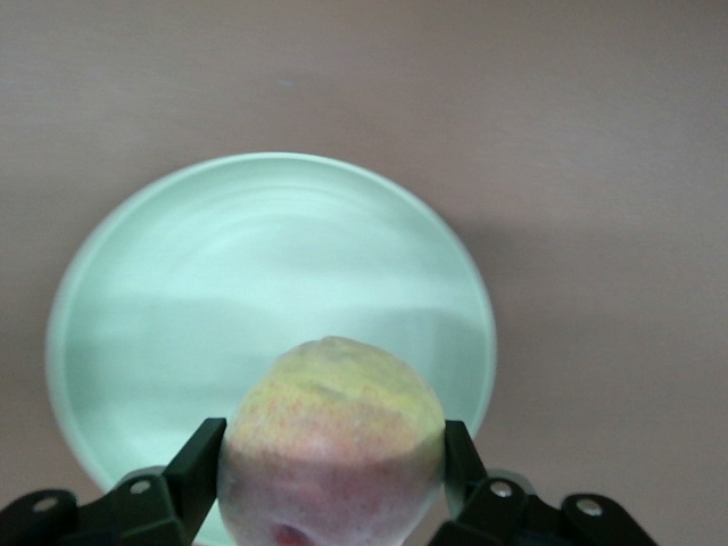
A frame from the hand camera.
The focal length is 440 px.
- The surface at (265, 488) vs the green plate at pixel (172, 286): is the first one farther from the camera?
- no
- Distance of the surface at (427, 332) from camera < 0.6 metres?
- yes
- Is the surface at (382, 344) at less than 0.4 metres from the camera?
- yes
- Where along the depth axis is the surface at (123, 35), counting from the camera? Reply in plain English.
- Looking through the camera, the surface at (123, 35) is about 0.213 metres away.
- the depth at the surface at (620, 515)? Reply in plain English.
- Seen from the camera, the surface at (620, 515) lies at a depth of 0.097 metres.
